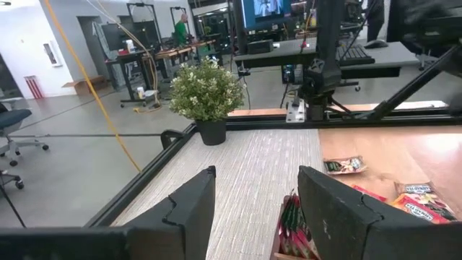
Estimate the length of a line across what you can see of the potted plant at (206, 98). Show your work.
Physical size ≈ 16.1 cm
Opposite edges: (177, 73), (227, 116)
Size in the image = √((227 - 177)² + (116 - 73)²) = 66 px
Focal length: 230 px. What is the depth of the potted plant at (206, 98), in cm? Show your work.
Distance from the camera = focal length · physical size / size in the image = 230 · 16.1 / 66 = 56.1 cm
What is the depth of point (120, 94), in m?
5.261
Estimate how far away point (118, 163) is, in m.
2.450
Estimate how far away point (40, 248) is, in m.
0.036
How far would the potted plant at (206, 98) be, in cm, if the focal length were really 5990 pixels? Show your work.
Distance from the camera = focal length · physical size / size in the image = 5990 · 16.1 / 66 = 1461.2 cm
